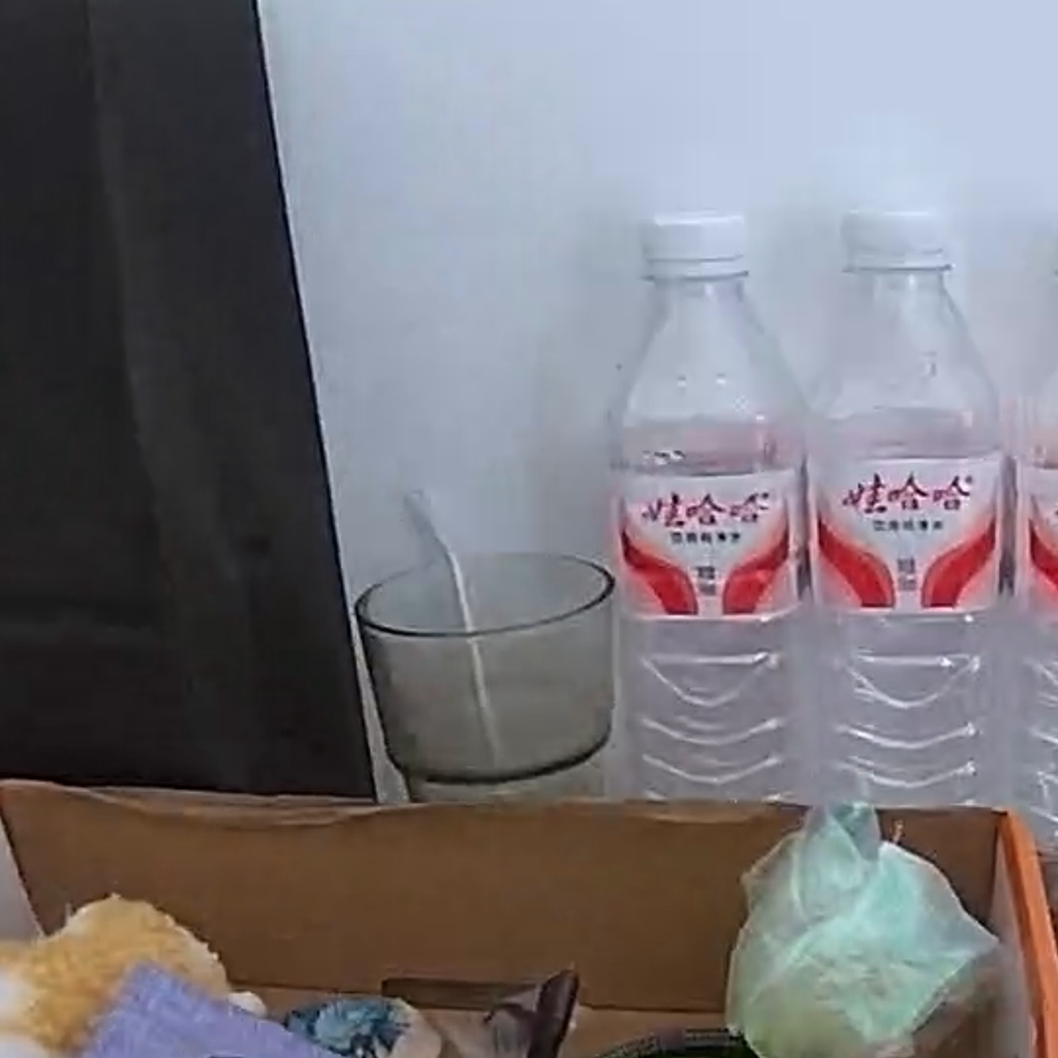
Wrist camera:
Is the green wad lost if only the right half of the frame is kept?

no

Would the green wad survive a crop that discards the right half of the image?

no

